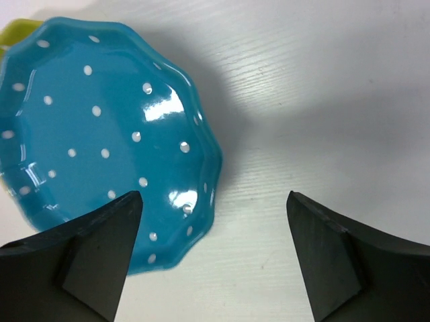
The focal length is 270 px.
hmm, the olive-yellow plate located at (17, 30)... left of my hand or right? left
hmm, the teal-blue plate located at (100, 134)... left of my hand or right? left
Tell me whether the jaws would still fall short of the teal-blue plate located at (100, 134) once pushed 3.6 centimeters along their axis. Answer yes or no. yes
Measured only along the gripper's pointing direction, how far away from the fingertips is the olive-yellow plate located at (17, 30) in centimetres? 12.1 centimeters
